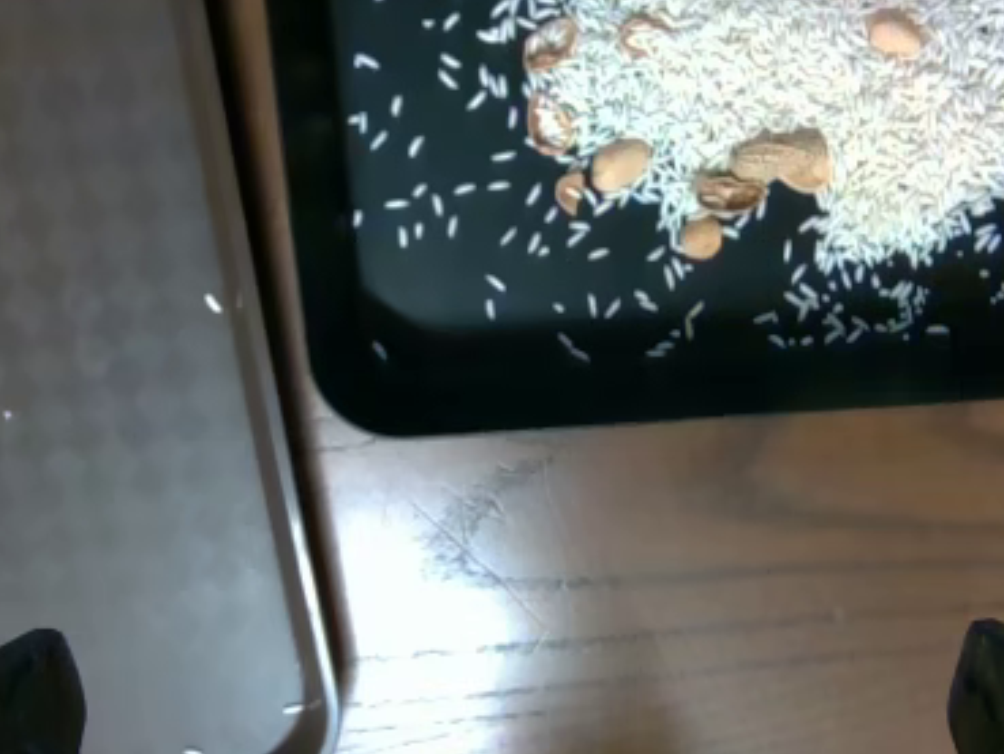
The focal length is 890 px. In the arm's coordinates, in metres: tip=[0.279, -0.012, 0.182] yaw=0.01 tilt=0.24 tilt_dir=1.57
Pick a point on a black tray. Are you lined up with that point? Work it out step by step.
Black tray: at (425, 371)
Where the gripper would land: (499, 375)
Error right in the image ≈ -0.024 m
Error up in the image ≈ 0.000 m
Image right, in the arm's axes = (cos(yaw), sin(yaw)) = (cos(0.01), sin(0.01)) = (1.000, 0.010)
Image up, in the arm's axes = (-sin(yaw), cos(yaw)) = (-0.010, 1.000)
Move = error right × image right + error up × image up = -0.024 × (1.000, 0.010) + 0.000 × (-0.010, 1.000) = (-0.024, 0.000) m
New position = tip + move = (0.279, -0.012) + (-0.024, 0.000) = (0.255, -0.012) m
Distance to move = √((-0.024)² + 0.000²) = 0.024 m
Lined up (within 0.02 m)? 0.024 ≥ 0.02, so no
